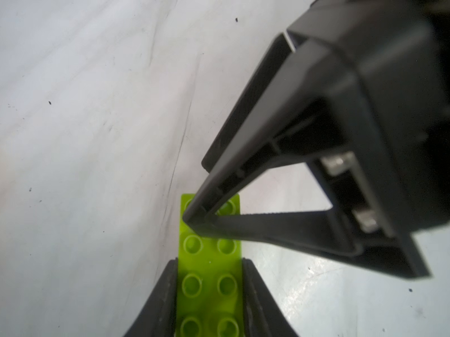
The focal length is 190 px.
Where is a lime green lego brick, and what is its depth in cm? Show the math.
Pixel: (210, 294)
Edge pixels: (178, 265), (241, 265)
Apparent size = 241 - 178 = 63 px
Real size ≈ 2.9 cm
Depth = focal length × real size / apparent size = 190 × 2.9 / 63 = 8.7 cm
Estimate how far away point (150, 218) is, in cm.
15.2
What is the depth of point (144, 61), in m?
0.192
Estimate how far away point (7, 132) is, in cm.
17.2
